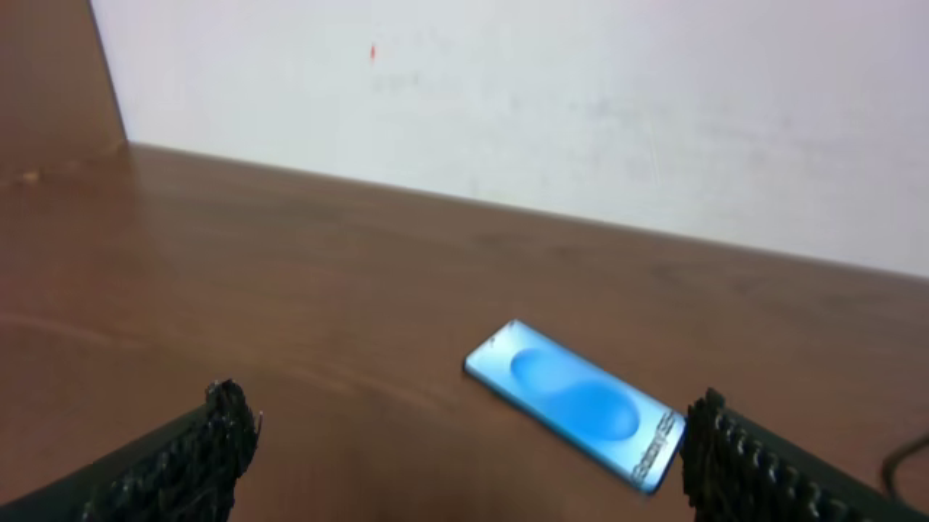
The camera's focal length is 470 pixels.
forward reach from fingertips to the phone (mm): 186
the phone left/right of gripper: right
